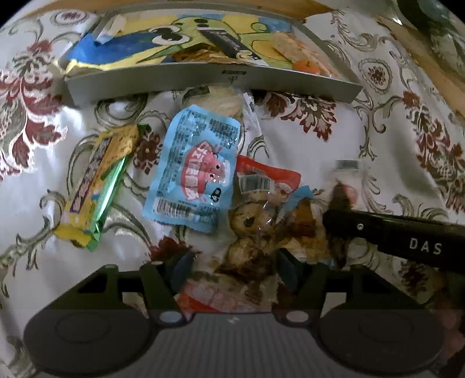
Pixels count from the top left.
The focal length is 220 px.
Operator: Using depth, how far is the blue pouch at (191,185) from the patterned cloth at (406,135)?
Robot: about 26.8 cm
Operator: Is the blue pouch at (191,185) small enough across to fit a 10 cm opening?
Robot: yes
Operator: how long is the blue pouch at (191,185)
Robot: about 8.8 cm
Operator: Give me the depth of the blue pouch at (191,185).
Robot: about 15.3 cm
